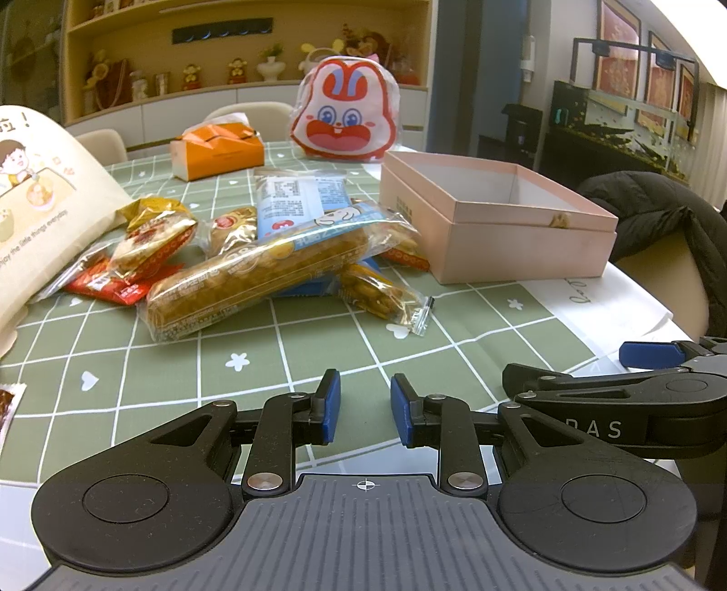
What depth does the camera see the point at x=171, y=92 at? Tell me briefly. Looks like 46.3 inches.
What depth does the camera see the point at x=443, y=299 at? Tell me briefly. Looks like 9.5 inches.
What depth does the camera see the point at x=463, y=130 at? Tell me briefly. Looks like 114.0 inches.
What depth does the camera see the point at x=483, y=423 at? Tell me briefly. Looks like 3.6 inches.
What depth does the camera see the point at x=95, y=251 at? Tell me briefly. Looks like 9.6 inches.
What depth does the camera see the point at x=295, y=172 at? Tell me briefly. Looks like 11.8 inches.
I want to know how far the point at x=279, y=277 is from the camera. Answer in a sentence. It's roughly 8.0 inches from the lens.
